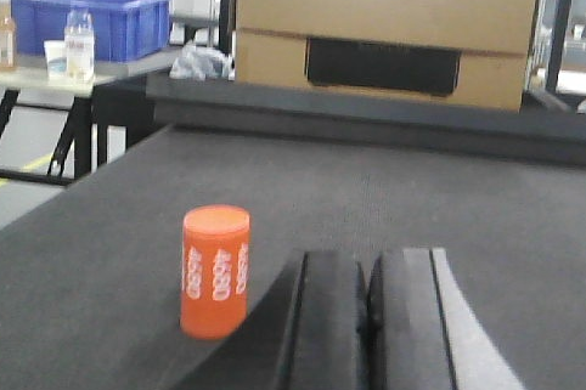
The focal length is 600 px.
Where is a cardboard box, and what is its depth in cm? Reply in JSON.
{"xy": [383, 27], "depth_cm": 92.4}
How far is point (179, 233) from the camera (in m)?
0.57
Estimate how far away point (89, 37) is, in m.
1.39
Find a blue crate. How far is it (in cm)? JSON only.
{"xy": [99, 21], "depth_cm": 151.3}
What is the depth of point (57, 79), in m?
1.41
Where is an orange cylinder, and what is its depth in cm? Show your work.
Pixel: (214, 270)
Opposite edges: (213, 339), (217, 204)
Apparent span = sqrt((217 - 213)^2 + (339 - 204)^2) = 135 px
True span ≈ 9.1 cm
Depth = focal length * true span / apparent span = 600 * 9.1 / 135 = 40.4 cm
